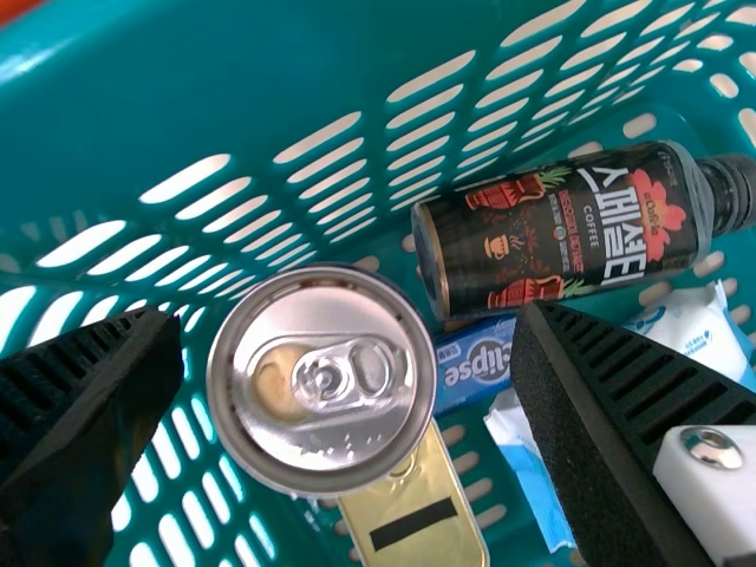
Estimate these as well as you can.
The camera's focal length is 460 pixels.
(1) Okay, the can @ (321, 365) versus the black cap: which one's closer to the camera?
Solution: The can
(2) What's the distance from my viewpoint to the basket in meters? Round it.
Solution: 0.10 m
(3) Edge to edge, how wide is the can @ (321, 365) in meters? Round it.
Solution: 0.05 m
